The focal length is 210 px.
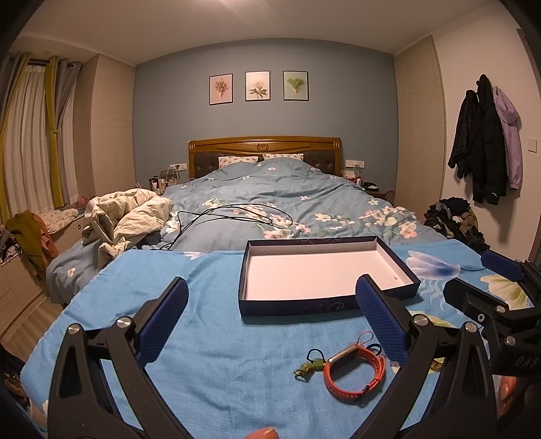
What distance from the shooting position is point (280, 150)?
7.480 feet

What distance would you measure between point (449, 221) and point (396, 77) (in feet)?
6.720

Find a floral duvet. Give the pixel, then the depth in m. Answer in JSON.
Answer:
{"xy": [287, 192], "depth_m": 1.301}

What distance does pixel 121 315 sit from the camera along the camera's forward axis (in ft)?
0.771

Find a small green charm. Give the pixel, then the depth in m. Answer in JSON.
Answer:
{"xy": [309, 366], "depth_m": 0.183}

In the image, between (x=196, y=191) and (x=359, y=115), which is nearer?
(x=196, y=191)

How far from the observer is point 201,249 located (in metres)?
0.586

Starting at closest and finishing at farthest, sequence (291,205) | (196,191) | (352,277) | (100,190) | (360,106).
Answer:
(352,277)
(291,205)
(196,191)
(100,190)
(360,106)

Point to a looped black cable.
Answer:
(237,213)

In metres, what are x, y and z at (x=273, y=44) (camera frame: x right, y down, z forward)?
(0.024, -2.156, 1.910)

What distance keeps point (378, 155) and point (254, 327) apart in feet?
8.808

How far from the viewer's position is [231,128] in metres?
2.297

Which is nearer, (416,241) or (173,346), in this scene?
(173,346)

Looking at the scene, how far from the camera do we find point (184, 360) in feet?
0.620

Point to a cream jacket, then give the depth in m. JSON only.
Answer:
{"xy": [132, 216], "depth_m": 0.722}

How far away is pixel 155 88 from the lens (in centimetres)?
208.6

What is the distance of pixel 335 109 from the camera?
217.6 cm

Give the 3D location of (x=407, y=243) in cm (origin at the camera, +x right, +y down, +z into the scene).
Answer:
(51.7, 9.7, 66.9)

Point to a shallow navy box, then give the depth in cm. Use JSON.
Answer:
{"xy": [298, 306], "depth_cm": 26.9}

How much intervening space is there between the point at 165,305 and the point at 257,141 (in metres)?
2.391

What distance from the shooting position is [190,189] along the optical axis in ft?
5.271

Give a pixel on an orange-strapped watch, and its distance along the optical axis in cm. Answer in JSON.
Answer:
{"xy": [355, 371], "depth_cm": 17.5}

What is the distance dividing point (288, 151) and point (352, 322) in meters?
2.222
